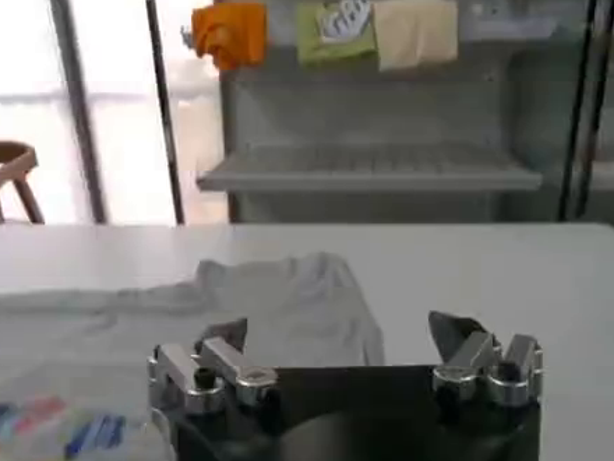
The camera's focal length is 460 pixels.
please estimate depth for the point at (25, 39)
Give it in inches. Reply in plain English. Roughly 73.0 inches.
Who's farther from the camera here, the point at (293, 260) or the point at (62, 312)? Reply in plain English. The point at (293, 260), it's more distant.
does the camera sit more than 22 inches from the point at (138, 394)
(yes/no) no
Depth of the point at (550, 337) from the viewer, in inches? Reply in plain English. About 15.3 inches from the camera.
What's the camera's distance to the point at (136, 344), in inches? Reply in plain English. Looks like 16.3 inches.
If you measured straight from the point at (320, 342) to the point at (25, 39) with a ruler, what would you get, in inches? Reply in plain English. It's about 79.3 inches.
